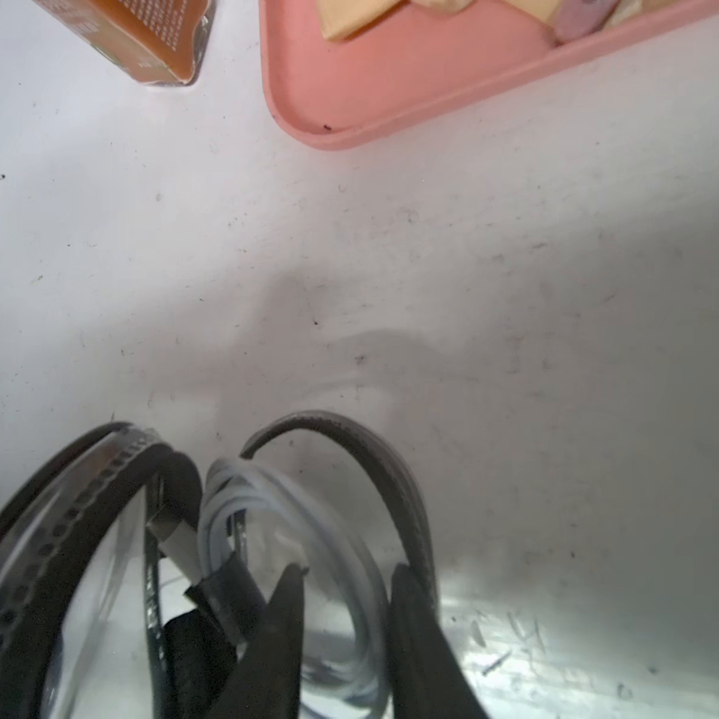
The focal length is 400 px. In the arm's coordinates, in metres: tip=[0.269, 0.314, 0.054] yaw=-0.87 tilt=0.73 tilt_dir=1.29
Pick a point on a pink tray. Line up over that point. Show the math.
Pink tray: at (350, 91)
Going straight down, the gripper lands at: (405, 535)
Offset right in the image ≈ -0.018 m
Offset up in the image ≈ 0.150 m
Image right, in the arm's axes = (cos(yaw), sin(yaw)) = (cos(-0.87), sin(-0.87)) = (0.645, -0.764)
Image up, in the arm's axes = (-sin(yaw), cos(yaw)) = (0.764, 0.645)
Move = offset right × image right + offset up × image up = -0.018 × (0.645, -0.764) + 0.150 × (0.764, 0.645) = (0.103, 0.111) m
Target = tip + move = (0.269, 0.314) + (0.103, 0.111) = (0.372, 0.425) m
Length of the move = √(0.103² + 0.111²) = 0.151 m
Already lined up (within 0.02 m)? 0.151 ≥ 0.02, so no
